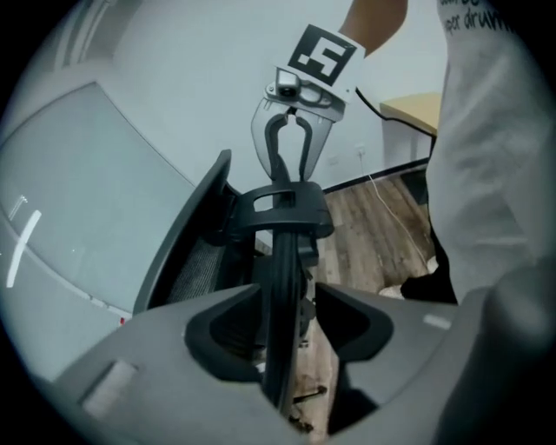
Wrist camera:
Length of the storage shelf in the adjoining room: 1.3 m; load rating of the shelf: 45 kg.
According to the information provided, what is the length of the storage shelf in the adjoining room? 1.3 m
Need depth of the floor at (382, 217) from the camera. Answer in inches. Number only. 36.8
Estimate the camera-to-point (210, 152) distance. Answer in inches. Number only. 40.0
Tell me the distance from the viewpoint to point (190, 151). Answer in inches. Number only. 39.0
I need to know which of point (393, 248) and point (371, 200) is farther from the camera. point (371, 200)
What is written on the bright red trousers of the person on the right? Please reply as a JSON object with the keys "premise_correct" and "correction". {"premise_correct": false, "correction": "The clothing of the person on the right is not bright red; it is pale grey or white, with dark lettering near the top."}
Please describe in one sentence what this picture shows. A wide-angle view from a gripper shows its dark-tipped jaws around a black part of an office chair, with a second gripper bearing a black-and-white square marker beyond it and a person in light-coloured clothing on the right.
